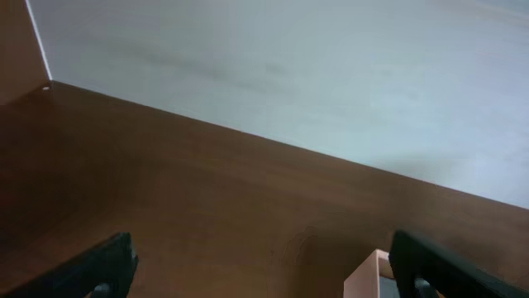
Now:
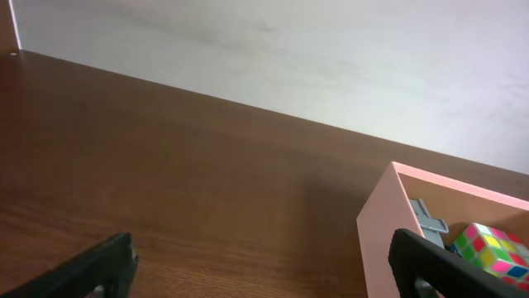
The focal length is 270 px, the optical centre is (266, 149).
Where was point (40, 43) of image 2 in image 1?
[67, 77]
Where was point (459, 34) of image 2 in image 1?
[476, 83]
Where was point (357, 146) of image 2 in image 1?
[361, 186]
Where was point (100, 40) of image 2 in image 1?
[119, 76]
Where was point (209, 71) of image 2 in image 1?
[221, 107]
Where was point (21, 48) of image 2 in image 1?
[51, 78]
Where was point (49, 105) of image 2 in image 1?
[77, 155]
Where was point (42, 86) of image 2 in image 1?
[71, 130]
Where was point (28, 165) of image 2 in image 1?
[63, 231]
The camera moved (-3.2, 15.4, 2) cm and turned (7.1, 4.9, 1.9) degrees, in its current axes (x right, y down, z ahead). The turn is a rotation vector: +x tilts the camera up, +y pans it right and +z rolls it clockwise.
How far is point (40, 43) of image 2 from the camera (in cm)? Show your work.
In image 1: (67, 77)
Lens distortion: small
Corrected for the turn = (67, 77) rotated by (-7.1, -4.9, -1.9) degrees = (33, 115)
Shift in y = 115 - 43 = 72 px
Pixels from centre = 115 - 149 = -34 px
Depth = (focal length * move down - pixels from centre * move ahead) / shift = (270 * 15.4 - (-34) * 2) / 72 = (4158 - (-68)) / 72 = 4226 / 72 = 58.7 cm
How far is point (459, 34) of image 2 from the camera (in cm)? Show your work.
In image 1: (476, 83)
Lens distortion: small
Corrected for the turn = (476, 83) rotated by (-7.1, -4.9, -1.9) degrees = (436, 114)
Shift in y = 114 - 34 = 80 px
Pixels from centre = 114 - 149 = -35 px
Depth = (focal length * move down - pixels from centre * move ahead) / shift = (270 * 15.4 - (-35) * 2) / 80 = (4158 - (-70)) / 80 = 4228 / 80 = 52.9 cm
